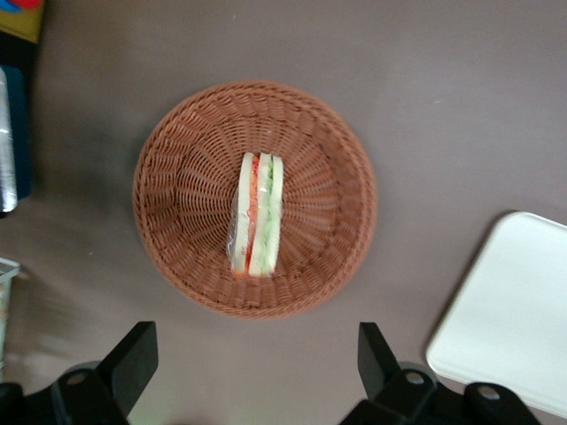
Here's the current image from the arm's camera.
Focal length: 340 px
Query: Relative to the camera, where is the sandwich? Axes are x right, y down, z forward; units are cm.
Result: [-3.4, 3.0, 38.0]
